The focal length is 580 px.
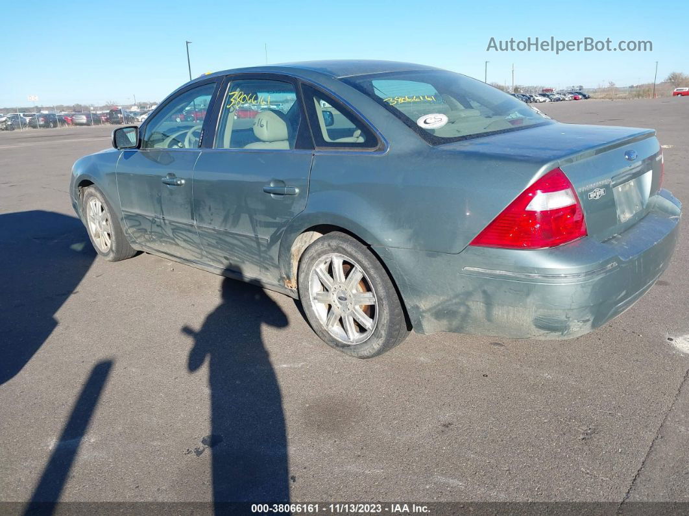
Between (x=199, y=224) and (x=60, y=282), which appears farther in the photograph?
(x=60, y=282)

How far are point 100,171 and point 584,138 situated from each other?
13.5 feet

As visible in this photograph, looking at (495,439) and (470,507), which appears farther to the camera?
(495,439)

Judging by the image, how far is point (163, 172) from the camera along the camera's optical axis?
14.6 feet

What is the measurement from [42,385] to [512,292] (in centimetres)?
265

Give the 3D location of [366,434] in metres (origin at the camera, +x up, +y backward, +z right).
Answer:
(-0.83, -2.73, 0.10)

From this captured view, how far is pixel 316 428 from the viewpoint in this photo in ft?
9.16

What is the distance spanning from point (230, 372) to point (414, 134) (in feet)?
5.58

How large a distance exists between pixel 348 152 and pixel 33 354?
2.40m

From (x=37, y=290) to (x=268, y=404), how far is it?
2.99 meters

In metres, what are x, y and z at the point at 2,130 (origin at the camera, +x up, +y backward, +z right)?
(9.56, -43.31, -25.59)

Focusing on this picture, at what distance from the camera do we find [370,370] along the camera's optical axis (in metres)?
3.33

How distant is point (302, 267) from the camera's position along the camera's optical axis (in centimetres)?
357

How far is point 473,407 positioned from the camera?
290cm

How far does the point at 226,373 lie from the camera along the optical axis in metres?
3.36

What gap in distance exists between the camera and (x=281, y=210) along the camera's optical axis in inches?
140

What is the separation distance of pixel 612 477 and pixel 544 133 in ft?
6.03

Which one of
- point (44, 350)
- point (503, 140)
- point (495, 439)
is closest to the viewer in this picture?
point (495, 439)

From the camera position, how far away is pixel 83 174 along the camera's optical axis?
18.1 feet

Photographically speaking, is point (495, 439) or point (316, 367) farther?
point (316, 367)

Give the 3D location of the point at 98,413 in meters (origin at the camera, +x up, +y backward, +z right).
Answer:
(-0.80, -3.00, -1.27)

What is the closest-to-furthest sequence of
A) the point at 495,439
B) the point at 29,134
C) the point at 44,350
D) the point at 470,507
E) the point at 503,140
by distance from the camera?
the point at 470,507, the point at 495,439, the point at 503,140, the point at 44,350, the point at 29,134

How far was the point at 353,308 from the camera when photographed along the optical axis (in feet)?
11.1
